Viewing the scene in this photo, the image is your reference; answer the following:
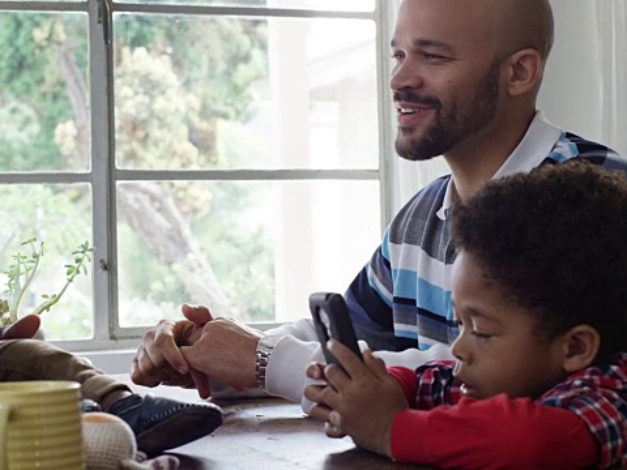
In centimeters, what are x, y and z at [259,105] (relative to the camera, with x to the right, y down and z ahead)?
(-14, -33, 284)

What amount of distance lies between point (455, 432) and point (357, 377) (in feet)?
0.49

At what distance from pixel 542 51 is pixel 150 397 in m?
1.10

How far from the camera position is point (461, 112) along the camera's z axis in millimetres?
1806

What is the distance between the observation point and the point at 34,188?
2685 mm

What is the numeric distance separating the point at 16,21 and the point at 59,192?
16.7 inches

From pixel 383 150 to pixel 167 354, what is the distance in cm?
144

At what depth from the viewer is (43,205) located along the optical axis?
8.77 ft

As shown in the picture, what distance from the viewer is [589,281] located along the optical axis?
1057 millimetres

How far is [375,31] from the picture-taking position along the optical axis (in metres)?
2.93

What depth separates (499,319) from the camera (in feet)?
3.55

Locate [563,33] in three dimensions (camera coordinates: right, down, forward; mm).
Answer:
(589, -475, 2663)

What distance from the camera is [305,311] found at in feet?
9.40

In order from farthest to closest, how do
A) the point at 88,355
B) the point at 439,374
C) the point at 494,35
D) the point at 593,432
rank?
the point at 88,355 > the point at 494,35 > the point at 439,374 > the point at 593,432

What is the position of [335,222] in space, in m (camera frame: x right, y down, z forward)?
(0.06, -0.03, 2.91)

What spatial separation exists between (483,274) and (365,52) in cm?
191

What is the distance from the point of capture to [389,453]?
1.03m

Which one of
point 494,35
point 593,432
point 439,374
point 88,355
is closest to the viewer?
point 593,432

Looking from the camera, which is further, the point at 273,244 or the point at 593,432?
the point at 273,244

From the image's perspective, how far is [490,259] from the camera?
109 centimetres

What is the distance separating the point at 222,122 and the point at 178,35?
24 cm

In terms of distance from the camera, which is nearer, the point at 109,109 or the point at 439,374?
the point at 439,374
